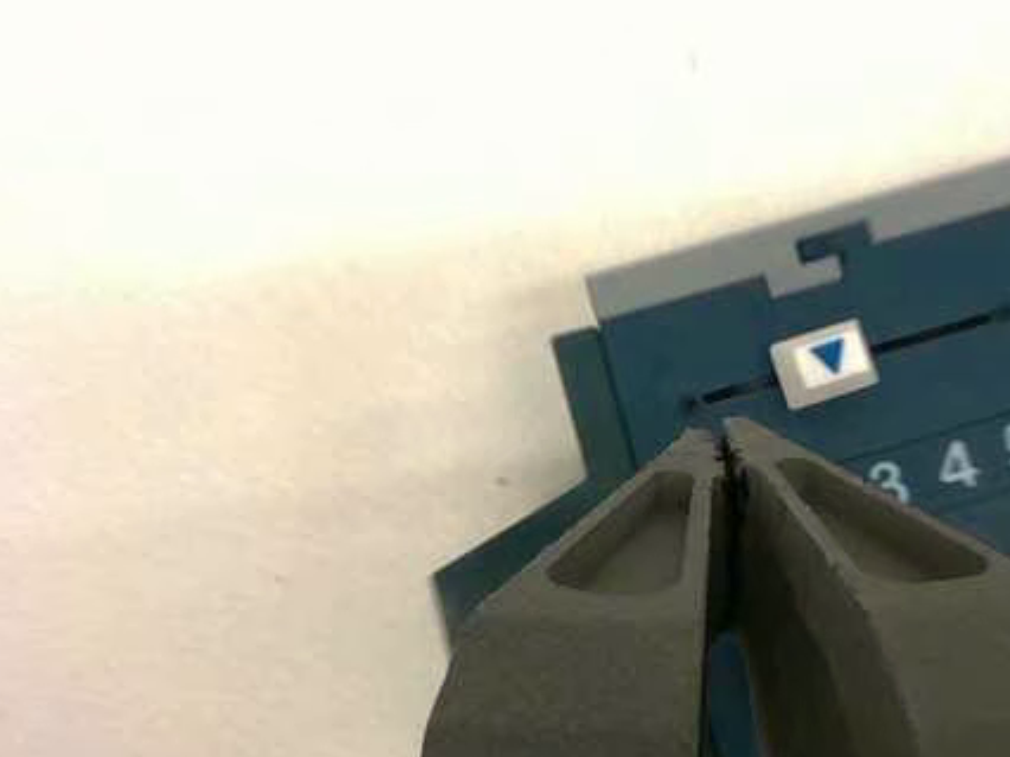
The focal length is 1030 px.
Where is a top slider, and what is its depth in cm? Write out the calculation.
Pixel: (826, 361)
Endpoints: (777, 379), (869, 348)
Apparent size = sqrt((869 - 777)**2 + (379 - 348)**2) = 97 px
Real size ~ 2.1 cm
Depth = focal length * real size / apparent size = 1030 * 2.1 / 97 = 22.3 cm
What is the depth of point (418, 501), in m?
0.304
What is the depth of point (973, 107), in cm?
32.0
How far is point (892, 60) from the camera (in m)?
0.323
